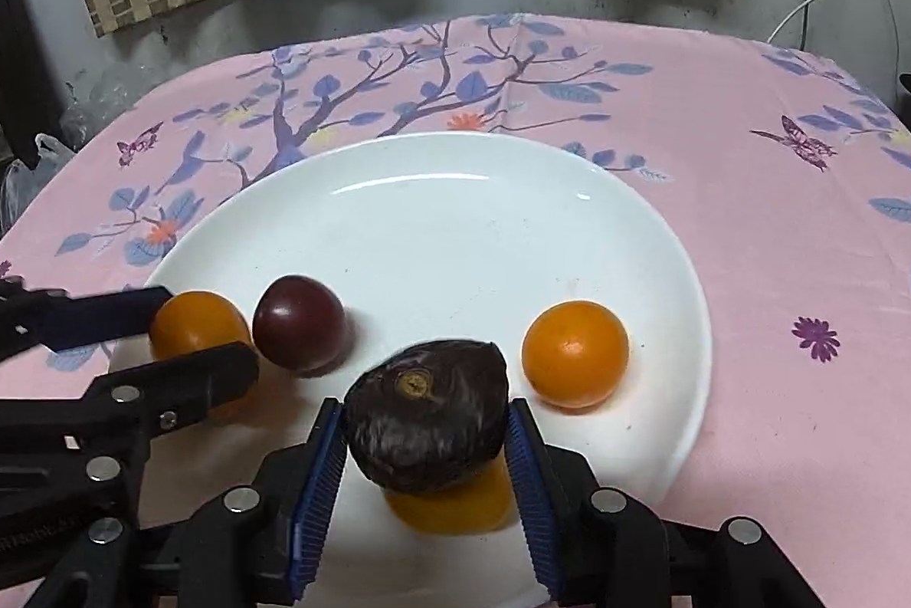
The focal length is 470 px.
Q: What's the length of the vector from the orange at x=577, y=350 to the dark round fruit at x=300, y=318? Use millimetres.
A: approx 101 mm
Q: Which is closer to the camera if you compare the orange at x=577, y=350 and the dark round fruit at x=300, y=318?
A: The orange is closer to the camera.
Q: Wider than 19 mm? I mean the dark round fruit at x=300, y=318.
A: Yes
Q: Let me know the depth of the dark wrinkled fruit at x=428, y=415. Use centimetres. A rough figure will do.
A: The camera is 11 cm from the dark wrinkled fruit at x=428, y=415.
